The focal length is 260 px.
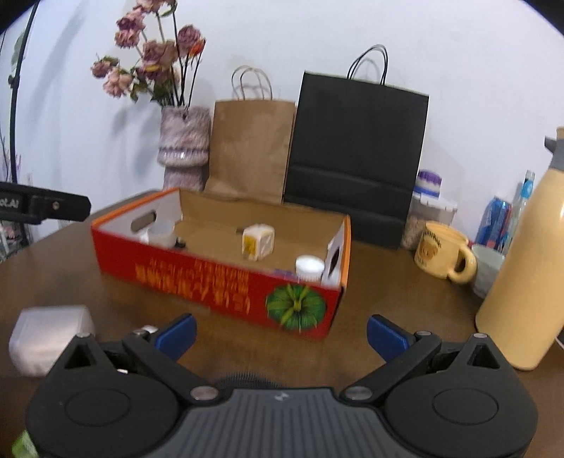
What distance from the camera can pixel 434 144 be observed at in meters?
0.498

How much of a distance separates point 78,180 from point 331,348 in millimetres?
1151

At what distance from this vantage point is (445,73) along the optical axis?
16.17 inches

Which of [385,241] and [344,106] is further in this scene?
[385,241]

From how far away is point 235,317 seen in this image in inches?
10.90

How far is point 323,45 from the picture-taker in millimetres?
462

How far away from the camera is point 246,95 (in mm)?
561

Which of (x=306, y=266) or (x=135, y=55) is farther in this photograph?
(x=135, y=55)

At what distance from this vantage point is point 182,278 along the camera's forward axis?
0.269 m

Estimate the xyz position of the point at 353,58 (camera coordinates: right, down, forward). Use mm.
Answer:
(161, -449, 461)

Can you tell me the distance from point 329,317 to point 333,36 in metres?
0.608

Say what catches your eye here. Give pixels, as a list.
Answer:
- cream flask (525,275)

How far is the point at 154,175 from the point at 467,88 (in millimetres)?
908

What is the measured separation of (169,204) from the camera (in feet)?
1.494

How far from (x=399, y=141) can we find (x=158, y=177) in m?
0.677

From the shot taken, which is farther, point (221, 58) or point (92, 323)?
point (221, 58)

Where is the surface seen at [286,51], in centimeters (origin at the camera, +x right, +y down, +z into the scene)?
(0.7, -48.6, 48.8)

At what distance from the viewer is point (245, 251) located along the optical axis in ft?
1.315
